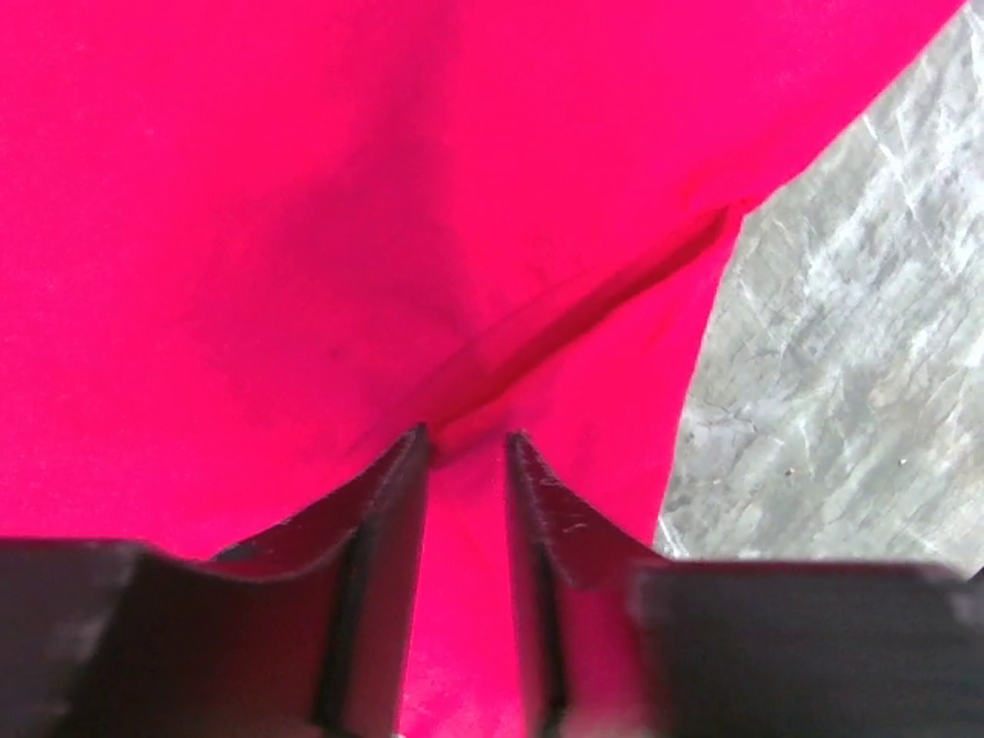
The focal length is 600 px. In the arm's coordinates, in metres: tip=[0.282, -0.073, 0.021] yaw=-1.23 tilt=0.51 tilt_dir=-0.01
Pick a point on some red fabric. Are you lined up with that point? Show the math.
Red fabric: pixel (308, 231)
Going straight down, the gripper lands at: (460, 424)
Error right in the picture ≈ -0.033 m
Error up in the picture ≈ 0.052 m
Picture right, in the arm's axes = (cos(yaw), sin(yaw)) = (cos(-1.23), sin(-1.23)) = (0.334, -0.942)
Picture up, in the arm's axes = (-sin(yaw), cos(yaw)) = (0.942, 0.334)
Move = error right × picture right + error up × picture up = -0.033 × (0.334, -0.942) + 0.052 × (0.942, 0.334) = (0.038, 0.048) m
Target = tip + move = (0.282, -0.073) + (0.038, 0.048) = (0.320, -0.025) m
Length of the move = √(0.038² + 0.048²) = 0.061 m
Lined up (within 0.02 m)? 0.061 ≥ 0.02, so no
